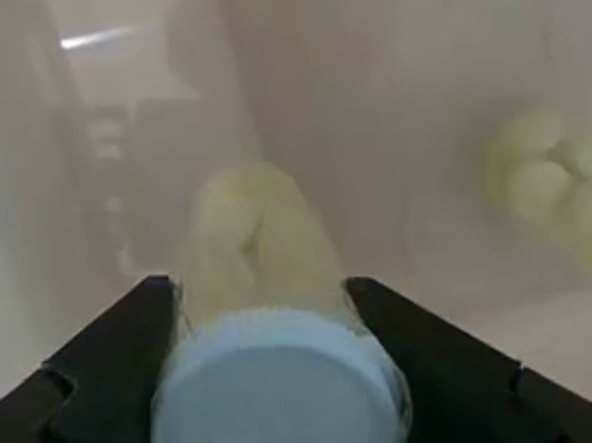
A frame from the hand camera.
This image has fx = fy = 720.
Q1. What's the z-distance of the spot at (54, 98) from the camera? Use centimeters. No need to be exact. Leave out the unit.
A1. 13

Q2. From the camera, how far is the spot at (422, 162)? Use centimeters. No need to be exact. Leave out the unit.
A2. 14

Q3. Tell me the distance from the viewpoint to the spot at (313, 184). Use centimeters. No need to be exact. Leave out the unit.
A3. 14

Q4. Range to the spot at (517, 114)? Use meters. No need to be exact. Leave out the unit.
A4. 0.14

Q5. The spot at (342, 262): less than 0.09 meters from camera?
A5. no

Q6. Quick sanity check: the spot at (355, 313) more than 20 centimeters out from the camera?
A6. no

